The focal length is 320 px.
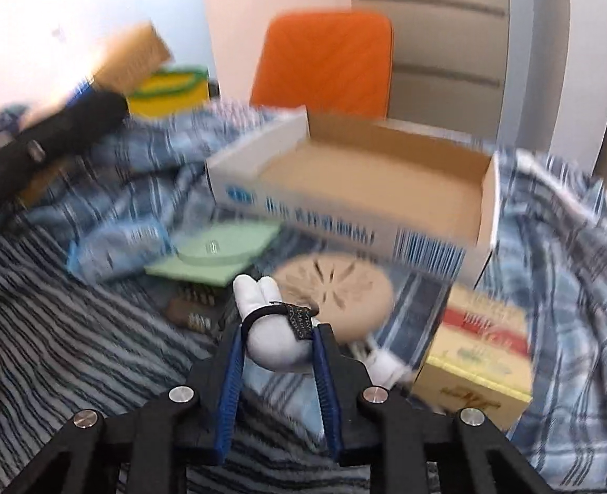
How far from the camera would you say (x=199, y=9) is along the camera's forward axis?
2.528 m

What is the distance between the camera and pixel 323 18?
57.9 cm

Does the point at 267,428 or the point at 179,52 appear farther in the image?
the point at 179,52

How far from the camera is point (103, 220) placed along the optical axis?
0.908ft

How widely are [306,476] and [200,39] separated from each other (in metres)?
3.593

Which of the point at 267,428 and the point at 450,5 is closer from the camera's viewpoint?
the point at 267,428

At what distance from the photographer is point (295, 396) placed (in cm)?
15.8

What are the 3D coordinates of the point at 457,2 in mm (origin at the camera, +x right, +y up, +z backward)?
(487, 737, -691)

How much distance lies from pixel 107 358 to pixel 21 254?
0.144 meters

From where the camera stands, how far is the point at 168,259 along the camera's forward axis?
0.222m

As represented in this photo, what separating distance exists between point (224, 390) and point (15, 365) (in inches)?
7.84

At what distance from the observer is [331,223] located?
240mm

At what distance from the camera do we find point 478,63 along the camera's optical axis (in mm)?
794

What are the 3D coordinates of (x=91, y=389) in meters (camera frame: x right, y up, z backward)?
(-0.122, -0.084, -0.145)

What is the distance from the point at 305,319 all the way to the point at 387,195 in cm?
21.2

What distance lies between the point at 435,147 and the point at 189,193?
0.851 feet

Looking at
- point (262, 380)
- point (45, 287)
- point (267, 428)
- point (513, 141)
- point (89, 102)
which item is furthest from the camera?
point (513, 141)

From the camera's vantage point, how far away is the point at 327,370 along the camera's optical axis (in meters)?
0.091

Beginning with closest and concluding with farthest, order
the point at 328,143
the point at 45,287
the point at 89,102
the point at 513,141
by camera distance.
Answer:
the point at 89,102
the point at 45,287
the point at 328,143
the point at 513,141

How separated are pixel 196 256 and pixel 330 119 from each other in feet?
0.864

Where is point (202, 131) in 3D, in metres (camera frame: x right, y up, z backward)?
(-0.127, 0.150, -0.383)

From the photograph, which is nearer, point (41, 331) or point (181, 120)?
point (41, 331)

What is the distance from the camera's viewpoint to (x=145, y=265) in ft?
0.733
